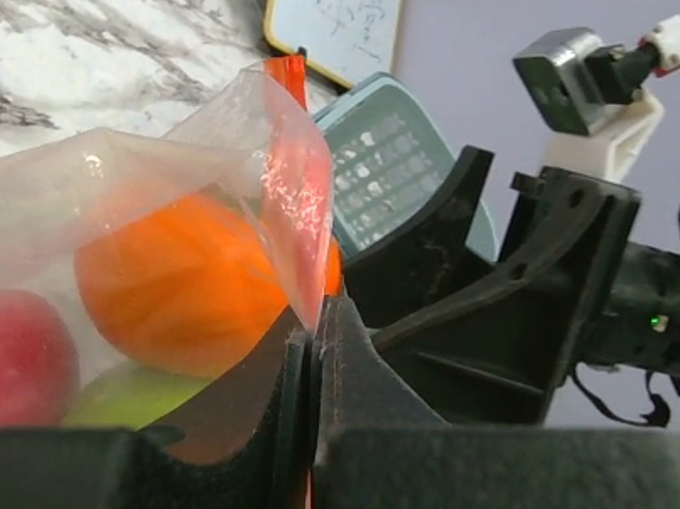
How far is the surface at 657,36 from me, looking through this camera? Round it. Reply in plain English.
25 cm, roughly.
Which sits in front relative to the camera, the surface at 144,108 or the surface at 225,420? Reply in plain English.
The surface at 225,420 is the nearer one.
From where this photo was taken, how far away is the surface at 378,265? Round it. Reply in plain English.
Around 31 cm.
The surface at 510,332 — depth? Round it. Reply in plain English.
The camera is 23 cm from the surface at 510,332.
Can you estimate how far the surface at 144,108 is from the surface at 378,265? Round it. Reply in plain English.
About 33 cm apart.
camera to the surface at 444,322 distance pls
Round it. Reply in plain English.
The camera is 23 cm from the surface at 444,322.
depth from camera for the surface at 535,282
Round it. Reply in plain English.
23 cm.
